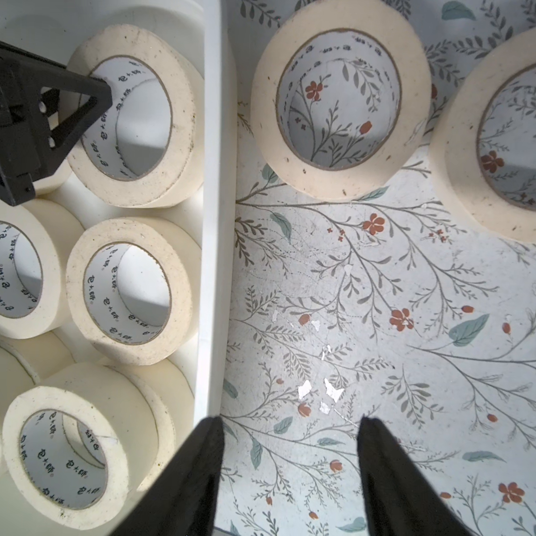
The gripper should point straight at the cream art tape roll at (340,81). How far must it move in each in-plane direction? Approximately 3.2 cm to the right and 10.2 cm up.
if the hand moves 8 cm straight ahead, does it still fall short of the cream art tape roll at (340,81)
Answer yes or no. yes
